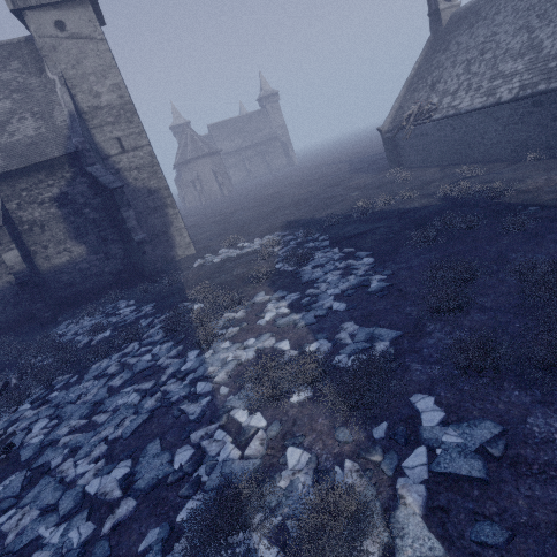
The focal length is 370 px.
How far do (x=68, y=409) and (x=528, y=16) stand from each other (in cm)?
2495

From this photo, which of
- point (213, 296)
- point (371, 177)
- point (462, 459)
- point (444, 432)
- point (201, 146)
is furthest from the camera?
point (201, 146)

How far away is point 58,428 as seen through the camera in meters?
8.42

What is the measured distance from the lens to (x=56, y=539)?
18.3 ft

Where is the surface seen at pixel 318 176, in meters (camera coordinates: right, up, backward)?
(4.56, 11.58, -40.40)

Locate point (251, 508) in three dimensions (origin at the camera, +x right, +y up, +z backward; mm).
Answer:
(-290, -2618, -4484)

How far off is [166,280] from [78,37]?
13.2m

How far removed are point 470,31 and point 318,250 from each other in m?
18.8

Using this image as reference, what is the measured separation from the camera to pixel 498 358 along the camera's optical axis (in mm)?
5207

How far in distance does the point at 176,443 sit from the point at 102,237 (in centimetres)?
1463

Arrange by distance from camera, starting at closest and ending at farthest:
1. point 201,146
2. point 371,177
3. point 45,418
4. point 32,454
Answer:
point 32,454, point 45,418, point 371,177, point 201,146

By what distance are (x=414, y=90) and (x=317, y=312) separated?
74.5ft

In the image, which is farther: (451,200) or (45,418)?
(451,200)

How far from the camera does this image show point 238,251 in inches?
723

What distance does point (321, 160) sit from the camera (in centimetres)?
6485

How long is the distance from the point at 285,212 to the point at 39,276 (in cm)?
1436

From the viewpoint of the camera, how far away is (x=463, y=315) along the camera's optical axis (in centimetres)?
699

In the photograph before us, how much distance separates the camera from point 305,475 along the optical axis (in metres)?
4.95

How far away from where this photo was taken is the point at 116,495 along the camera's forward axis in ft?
19.5

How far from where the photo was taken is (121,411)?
26.8ft

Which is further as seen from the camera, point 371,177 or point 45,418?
point 371,177

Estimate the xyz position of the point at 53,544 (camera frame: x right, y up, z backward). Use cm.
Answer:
(-303, -359, -553)

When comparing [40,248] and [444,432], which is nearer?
[444,432]
